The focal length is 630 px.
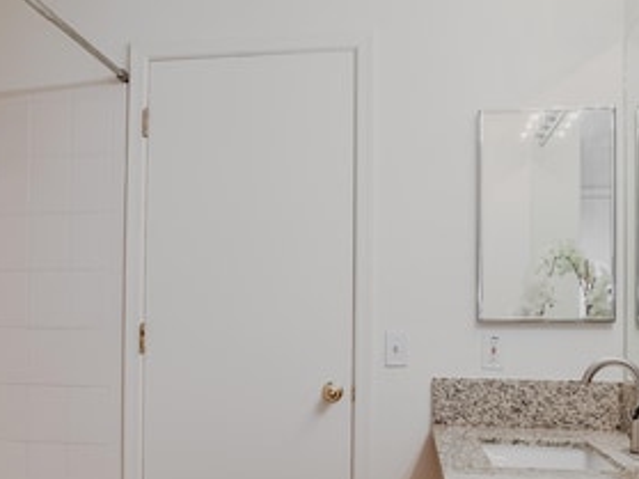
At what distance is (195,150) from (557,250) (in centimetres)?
122

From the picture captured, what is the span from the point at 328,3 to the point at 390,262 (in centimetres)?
88

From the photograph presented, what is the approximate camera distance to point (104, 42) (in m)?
2.27

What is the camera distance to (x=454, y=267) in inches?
80.2

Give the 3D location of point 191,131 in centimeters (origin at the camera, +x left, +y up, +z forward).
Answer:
(44, 35, 217)

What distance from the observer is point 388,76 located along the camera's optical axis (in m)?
2.14

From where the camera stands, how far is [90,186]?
7.17 feet

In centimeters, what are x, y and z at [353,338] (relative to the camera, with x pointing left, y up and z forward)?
(-11, -33, 202)

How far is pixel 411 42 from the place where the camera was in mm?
2149

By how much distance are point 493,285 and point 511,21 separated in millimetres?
838

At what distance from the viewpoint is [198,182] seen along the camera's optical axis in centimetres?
214

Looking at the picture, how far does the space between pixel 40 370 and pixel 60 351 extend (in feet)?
0.33

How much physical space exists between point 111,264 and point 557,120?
152cm

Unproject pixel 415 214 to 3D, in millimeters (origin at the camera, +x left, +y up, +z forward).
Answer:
(-307, 70, 2070)

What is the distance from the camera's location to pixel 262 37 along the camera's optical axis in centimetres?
219

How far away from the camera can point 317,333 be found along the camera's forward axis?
2031mm

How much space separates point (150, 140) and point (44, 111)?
0.41 metres

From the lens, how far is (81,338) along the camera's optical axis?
2117 mm
